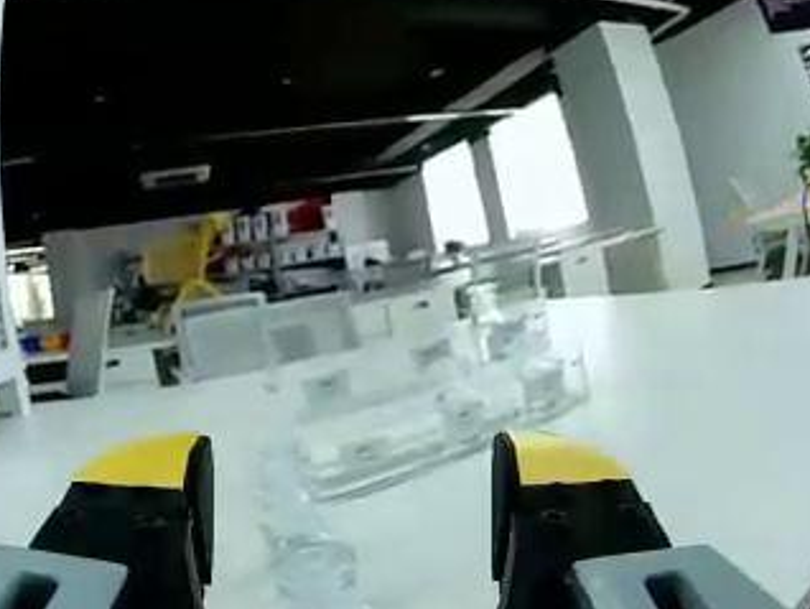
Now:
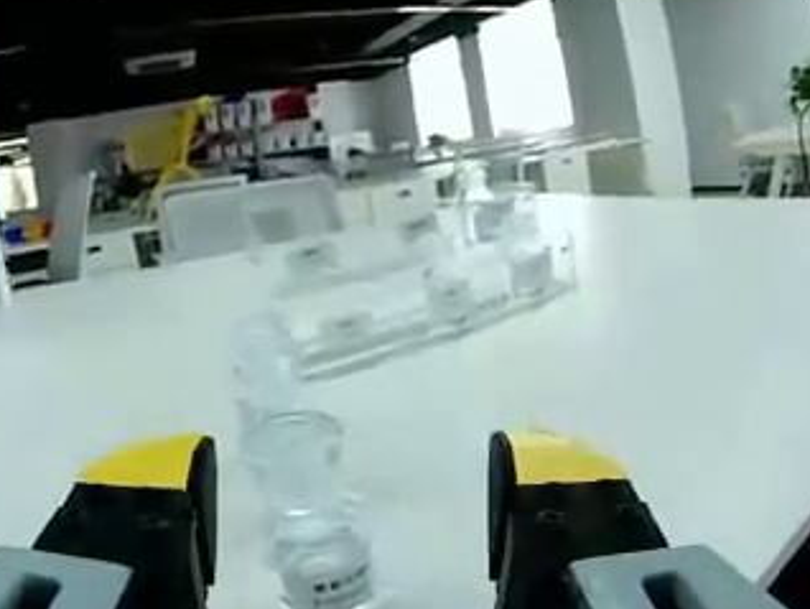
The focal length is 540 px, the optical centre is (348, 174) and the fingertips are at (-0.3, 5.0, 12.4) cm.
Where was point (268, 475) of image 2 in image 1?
[292, 595]
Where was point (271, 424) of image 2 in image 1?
[294, 553]
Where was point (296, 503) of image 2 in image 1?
out of view
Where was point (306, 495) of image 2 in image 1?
out of view
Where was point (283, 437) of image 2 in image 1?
[306, 567]
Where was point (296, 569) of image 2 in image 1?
out of view
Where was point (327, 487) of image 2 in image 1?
[345, 604]
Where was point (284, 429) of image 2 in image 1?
[306, 559]
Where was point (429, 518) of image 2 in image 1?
out of view
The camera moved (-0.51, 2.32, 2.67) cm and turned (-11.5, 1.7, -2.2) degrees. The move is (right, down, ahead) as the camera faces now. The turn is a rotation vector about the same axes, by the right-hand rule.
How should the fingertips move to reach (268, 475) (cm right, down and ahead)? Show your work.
In image 1: (292, 595)
Lens distortion: too large to triangulate
Depth ≈ 16.3 cm
Right of the camera ≈ -2.7 cm
Down from the camera ≈ 10.3 cm
Offset = (right, down, depth) - fingertips = (-2.7, 10.3, 16.3) - (-0.3, 5.0, 12.4) = (-2.4, 5.3, 3.9) cm
Between the fingers? no
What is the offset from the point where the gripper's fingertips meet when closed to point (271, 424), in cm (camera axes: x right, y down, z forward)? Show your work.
In image 1: (294, 553)
Lens distortion: too large to triangulate
Depth ≈ 18.2 cm
Right of the camera ≈ -2.8 cm
Down from the camera ≈ 9.2 cm
Offset = (right, down, depth) - fingertips = (-2.8, 9.2, 18.2) - (-0.3, 5.0, 12.4) = (-2.5, 4.2, 5.8) cm
Between the fingers? no
